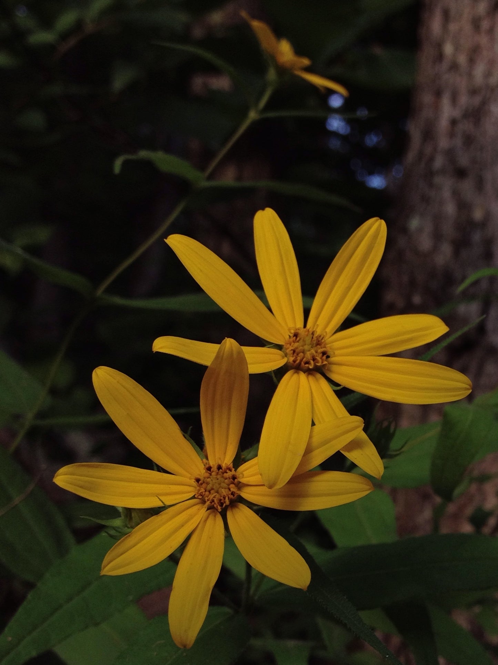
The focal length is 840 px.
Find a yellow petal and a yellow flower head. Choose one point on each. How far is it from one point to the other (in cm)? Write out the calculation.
Yellow petal: at (399, 380), depth ≈ 17.7 cm
Yellow flower head: at (205, 488), depth ≈ 16.9 cm
Gap in the image plane ≈ 4.6 cm
Depth gap = 17.7 - 16.9 = 0.8 cm
Straight-line distance = sqrt(gap in the image plane^2 + depth gap^2) = sqrt(4.6^2 + 0.8^2) = 4.7 cm
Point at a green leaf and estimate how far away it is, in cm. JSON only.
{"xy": [283, 189], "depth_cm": 24.8}
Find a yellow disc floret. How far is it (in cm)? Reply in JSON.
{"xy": [306, 350], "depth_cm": 18.7}
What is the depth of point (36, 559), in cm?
21.8
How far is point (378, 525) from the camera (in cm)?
23.8
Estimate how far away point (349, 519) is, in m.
0.239
